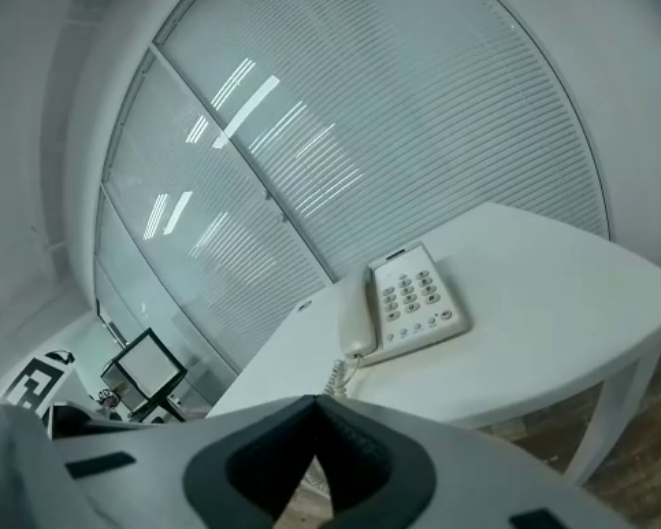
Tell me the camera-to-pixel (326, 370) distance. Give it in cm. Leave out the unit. 32.3
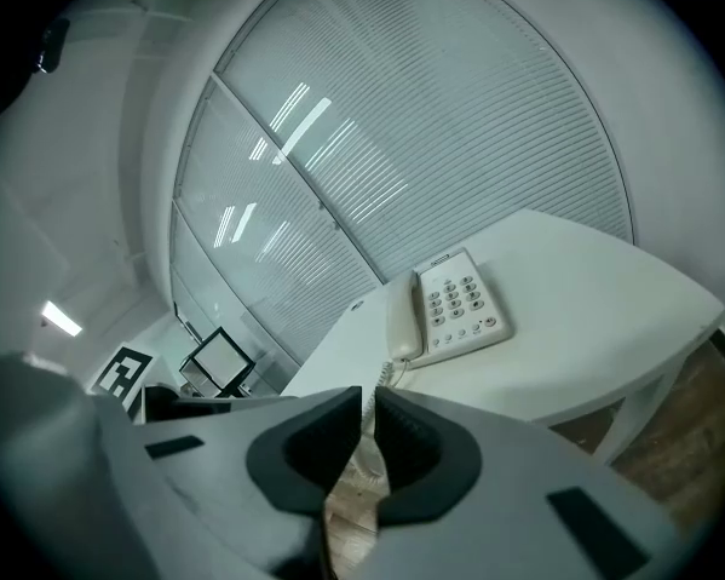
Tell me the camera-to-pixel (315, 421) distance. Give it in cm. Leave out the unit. 6.2
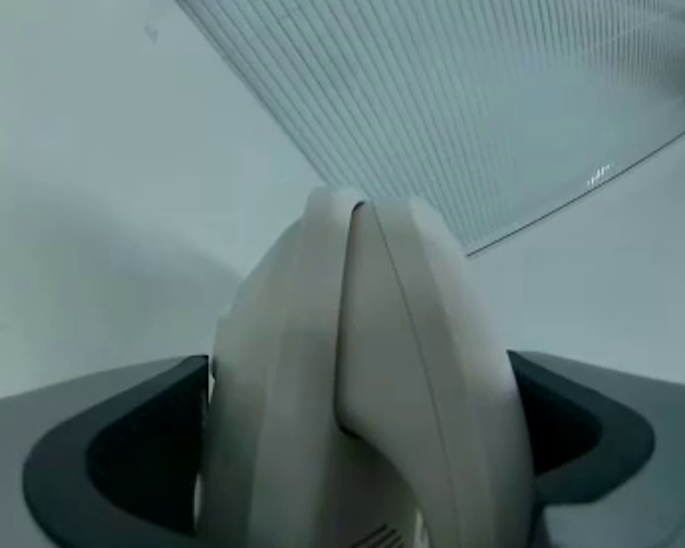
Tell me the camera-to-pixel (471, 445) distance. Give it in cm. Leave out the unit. 7.3
